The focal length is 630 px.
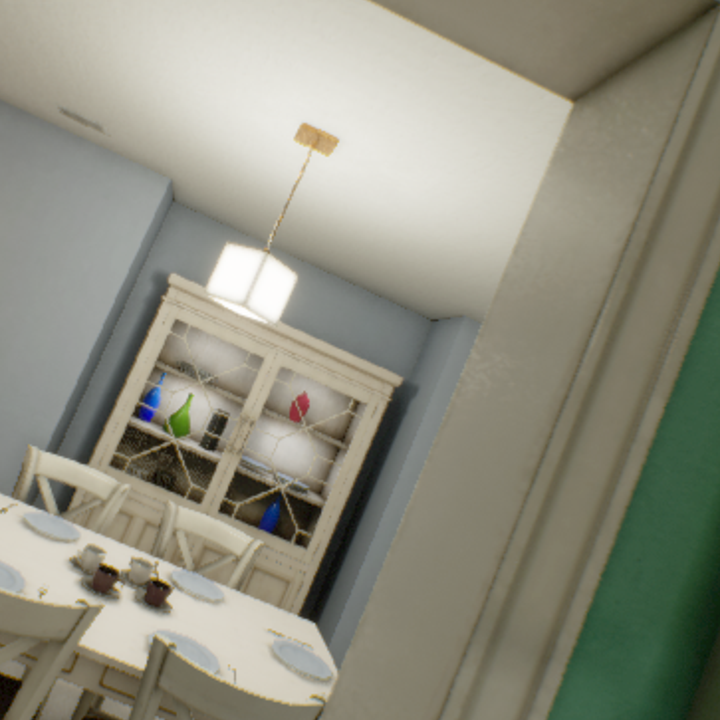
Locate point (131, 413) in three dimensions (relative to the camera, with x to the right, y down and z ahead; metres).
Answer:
(-1.32, 0.30, 3.49)

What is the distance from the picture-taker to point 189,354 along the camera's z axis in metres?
3.58

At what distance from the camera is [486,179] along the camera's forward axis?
2.12 metres

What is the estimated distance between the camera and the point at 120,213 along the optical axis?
345cm

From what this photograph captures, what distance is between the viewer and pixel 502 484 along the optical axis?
647mm

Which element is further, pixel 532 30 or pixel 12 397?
pixel 12 397

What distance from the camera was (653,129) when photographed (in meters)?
0.67

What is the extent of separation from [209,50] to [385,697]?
188 cm

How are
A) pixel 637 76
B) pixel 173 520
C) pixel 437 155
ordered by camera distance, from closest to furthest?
pixel 637 76 < pixel 437 155 < pixel 173 520

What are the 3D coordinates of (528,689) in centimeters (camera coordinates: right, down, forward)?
(14, 29, 60)

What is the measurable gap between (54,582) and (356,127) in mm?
1754

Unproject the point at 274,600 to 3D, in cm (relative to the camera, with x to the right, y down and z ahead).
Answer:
(-52, 139, 373)

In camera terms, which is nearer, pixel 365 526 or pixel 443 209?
pixel 443 209

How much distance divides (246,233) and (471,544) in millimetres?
3702

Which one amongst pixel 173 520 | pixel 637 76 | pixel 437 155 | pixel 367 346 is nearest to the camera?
pixel 637 76

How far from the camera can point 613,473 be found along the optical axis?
0.63 meters

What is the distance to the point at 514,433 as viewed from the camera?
668 mm

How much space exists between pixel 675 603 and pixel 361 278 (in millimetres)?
3534

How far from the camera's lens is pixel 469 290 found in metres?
3.44

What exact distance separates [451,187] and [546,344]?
1.70 meters

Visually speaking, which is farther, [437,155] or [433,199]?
[433,199]

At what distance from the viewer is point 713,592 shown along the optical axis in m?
0.67

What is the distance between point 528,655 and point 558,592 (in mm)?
61
